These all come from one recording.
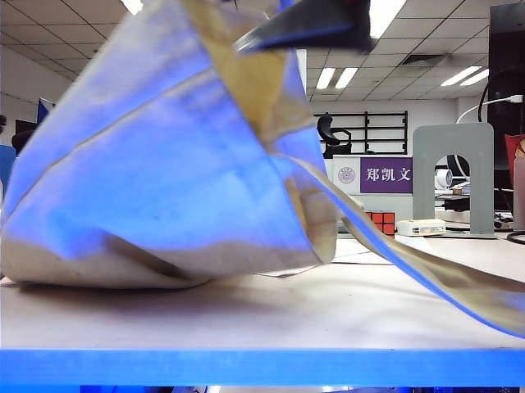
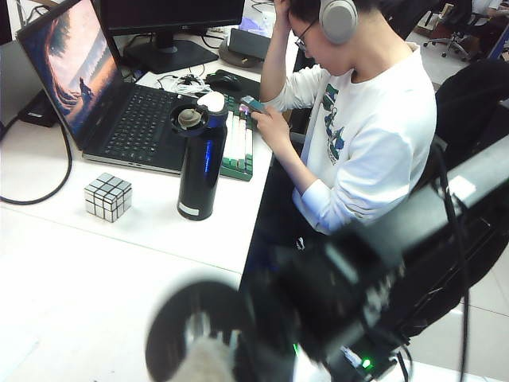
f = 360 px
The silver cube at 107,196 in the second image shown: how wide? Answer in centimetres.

about 8.9 centimetres

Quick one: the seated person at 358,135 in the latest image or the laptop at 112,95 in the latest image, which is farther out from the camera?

the laptop

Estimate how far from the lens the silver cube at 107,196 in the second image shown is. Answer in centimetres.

about 64.1 centimetres

